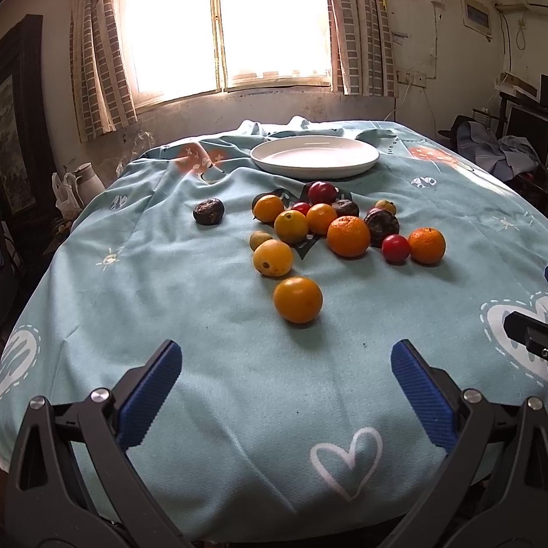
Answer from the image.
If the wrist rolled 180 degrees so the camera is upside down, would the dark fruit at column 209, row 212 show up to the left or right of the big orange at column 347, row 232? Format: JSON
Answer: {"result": "right"}
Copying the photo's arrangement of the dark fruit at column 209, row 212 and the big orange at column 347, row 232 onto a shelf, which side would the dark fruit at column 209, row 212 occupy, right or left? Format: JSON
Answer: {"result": "left"}
